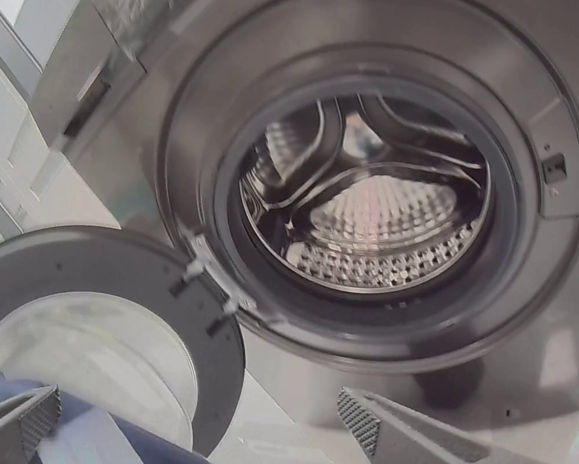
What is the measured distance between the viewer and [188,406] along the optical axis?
0.35m

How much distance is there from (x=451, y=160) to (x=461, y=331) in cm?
30.8

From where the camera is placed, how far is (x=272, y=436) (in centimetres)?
64.2

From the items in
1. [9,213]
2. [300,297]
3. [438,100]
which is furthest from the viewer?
[9,213]

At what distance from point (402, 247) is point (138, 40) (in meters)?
0.57

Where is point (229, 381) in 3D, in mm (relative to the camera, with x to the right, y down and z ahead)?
(-76, 212, 393)

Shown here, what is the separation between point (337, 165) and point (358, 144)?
0.192 feet

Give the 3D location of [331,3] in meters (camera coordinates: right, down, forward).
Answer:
(0.042, -0.166, 0.197)

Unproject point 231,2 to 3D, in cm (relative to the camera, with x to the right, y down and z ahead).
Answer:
(-3.4, -18.2, 20.2)

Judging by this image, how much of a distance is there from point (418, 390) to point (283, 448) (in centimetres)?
36.7

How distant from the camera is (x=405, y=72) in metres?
0.22

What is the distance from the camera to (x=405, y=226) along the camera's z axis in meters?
0.60

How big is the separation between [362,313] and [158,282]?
0.28 metres

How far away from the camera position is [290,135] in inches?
22.54

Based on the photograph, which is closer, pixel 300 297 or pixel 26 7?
pixel 300 297

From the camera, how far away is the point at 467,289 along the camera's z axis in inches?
12.96

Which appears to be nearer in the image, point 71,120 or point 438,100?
point 438,100

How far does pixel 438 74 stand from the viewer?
0.22m

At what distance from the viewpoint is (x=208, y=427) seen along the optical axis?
38.1 cm

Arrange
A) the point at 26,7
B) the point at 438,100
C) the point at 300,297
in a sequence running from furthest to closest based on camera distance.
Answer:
the point at 26,7
the point at 300,297
the point at 438,100

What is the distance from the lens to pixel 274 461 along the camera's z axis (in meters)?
0.58

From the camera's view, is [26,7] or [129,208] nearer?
[129,208]

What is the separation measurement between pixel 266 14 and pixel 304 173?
410 millimetres
